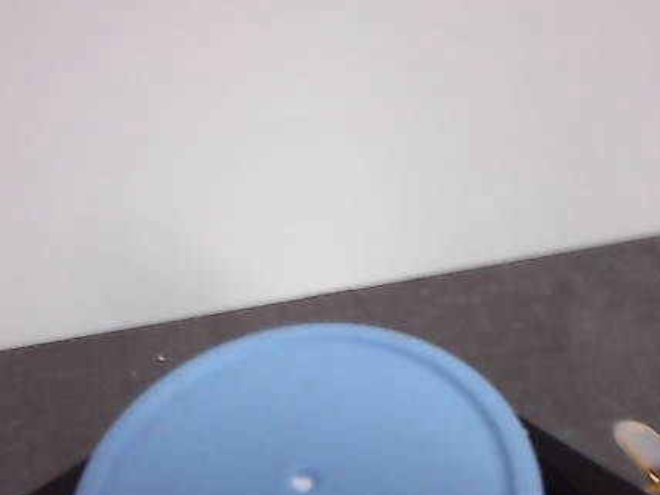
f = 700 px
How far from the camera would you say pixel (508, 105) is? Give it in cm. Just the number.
66.5
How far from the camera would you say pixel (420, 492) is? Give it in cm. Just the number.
8.3
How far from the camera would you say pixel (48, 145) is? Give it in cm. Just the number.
55.1
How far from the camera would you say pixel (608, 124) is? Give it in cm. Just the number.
70.9
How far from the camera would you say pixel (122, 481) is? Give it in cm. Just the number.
8.7
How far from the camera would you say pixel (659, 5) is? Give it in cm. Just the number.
66.7
